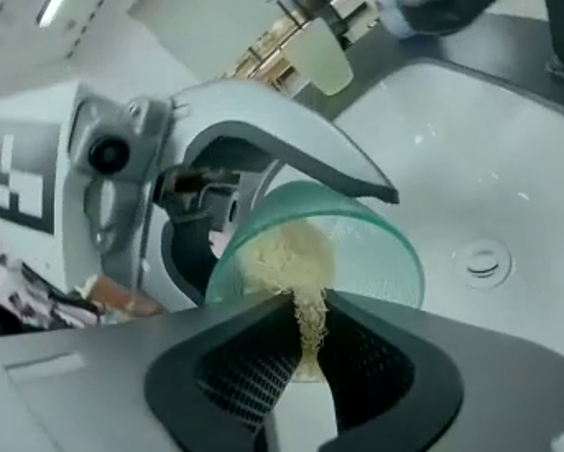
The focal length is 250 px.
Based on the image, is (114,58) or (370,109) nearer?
(370,109)

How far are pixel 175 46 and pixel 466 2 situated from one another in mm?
4435

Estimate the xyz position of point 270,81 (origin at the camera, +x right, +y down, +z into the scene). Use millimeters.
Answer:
(-188, -1837, 2840)

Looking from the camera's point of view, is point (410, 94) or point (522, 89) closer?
point (522, 89)

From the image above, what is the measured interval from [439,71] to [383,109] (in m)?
0.08

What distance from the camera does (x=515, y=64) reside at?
0.407ft

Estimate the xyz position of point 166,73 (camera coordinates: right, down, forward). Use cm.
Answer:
(-193.8, -234.7, 337.4)

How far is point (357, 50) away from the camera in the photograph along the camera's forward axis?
35.0 centimetres

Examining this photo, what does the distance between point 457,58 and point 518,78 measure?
0.275ft

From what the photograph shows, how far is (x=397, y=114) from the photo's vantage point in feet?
0.81

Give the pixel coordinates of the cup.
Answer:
(357, 253)

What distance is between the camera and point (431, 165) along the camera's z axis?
0.647ft

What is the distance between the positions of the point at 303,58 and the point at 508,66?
0.26m

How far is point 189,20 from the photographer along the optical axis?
2866 mm

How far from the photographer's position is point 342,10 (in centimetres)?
272.3

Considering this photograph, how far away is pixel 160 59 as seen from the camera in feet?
10.55

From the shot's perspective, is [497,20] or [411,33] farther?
[411,33]

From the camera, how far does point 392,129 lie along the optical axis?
0.25 meters
